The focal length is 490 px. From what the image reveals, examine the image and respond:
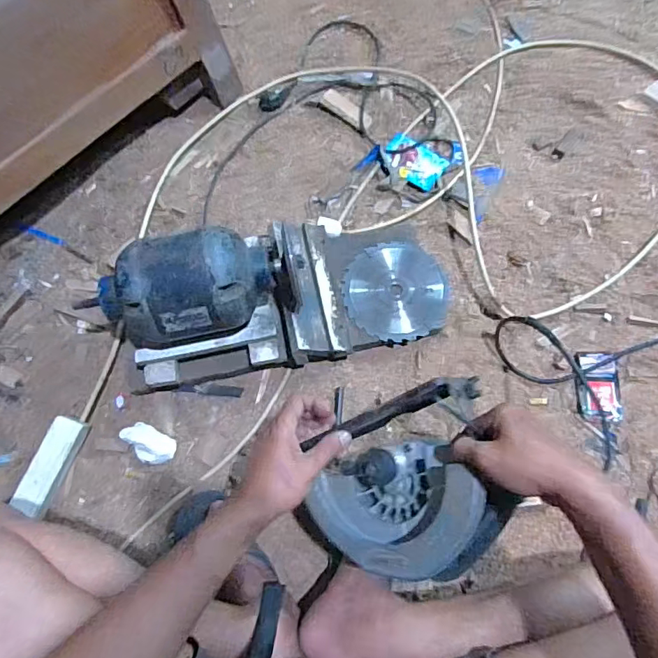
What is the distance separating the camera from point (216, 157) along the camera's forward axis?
922 mm

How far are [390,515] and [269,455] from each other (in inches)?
7.06

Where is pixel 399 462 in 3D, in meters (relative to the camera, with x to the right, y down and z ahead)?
(0.080, 0.153, 0.558)

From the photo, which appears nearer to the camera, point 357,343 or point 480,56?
point 357,343

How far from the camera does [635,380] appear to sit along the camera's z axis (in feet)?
2.463

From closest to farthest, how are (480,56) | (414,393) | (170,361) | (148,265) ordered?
(414,393), (148,265), (170,361), (480,56)

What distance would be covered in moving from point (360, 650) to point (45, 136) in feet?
2.872

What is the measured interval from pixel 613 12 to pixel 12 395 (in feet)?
4.428

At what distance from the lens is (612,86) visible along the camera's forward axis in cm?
94.2

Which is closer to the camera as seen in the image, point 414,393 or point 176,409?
point 414,393

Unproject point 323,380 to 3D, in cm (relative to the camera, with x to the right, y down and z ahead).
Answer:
(-1.0, 8.3, 78.5)

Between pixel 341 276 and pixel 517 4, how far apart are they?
739 millimetres

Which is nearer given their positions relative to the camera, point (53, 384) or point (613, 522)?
point (613, 522)

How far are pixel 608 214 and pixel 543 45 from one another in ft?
1.310

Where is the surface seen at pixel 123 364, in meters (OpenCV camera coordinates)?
(-0.330, 0.057, 0.787)

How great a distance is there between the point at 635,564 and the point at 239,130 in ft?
2.945

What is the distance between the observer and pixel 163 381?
0.737 metres

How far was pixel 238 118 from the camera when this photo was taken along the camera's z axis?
94.8 cm

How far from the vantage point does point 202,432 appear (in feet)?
2.508

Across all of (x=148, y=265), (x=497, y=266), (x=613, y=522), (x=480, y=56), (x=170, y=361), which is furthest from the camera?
(x=480, y=56)

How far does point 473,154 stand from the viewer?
2.994 ft

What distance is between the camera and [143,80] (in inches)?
33.36

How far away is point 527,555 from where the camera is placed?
2.250 feet
